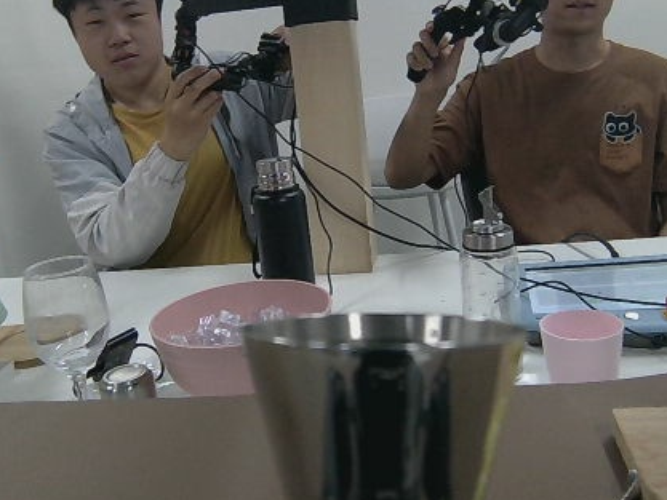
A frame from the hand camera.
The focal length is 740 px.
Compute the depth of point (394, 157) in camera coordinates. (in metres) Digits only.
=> 1.427
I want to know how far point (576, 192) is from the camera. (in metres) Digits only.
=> 1.467
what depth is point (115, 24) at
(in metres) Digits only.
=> 1.238
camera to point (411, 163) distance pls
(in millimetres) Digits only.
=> 1411
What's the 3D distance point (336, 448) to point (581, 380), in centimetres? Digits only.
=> 64.7
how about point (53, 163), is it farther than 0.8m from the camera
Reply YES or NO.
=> YES.
